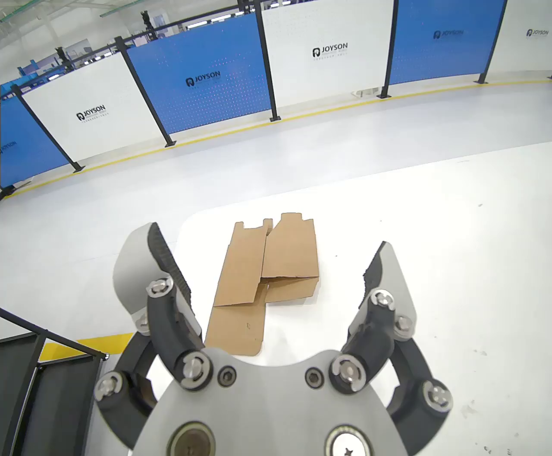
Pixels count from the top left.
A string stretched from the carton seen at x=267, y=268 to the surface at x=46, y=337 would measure 810 mm.
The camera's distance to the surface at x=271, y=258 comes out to 316 mm.
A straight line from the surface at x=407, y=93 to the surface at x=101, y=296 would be 3750 mm long.
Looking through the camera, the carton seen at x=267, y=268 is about 305 mm away.
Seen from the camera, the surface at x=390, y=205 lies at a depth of 376 mm.
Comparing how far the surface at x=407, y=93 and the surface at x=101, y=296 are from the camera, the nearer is the surface at x=101, y=296.
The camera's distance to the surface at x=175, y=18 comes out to 3019 mm.
